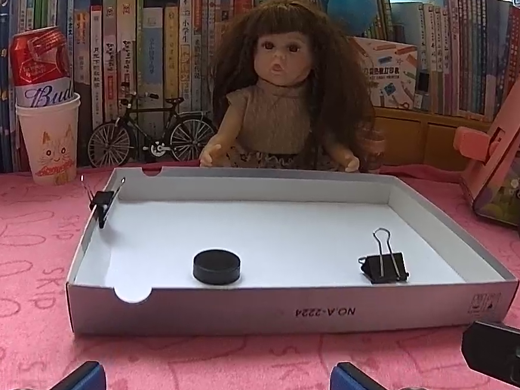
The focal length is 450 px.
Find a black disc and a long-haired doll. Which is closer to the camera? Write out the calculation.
Black disc: at (217, 266), depth ≈ 31.5 cm
Long-haired doll: at (277, 87), depth ≈ 48.1 cm
Comparison: 31.5 < 48.1
Closer to the camera: black disc
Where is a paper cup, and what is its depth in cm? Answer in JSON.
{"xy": [48, 141], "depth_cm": 47.2}
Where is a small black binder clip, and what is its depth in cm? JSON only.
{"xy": [103, 201], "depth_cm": 35.2}
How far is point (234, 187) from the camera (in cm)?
45.9
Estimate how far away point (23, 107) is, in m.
0.45
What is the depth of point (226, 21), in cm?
53.3
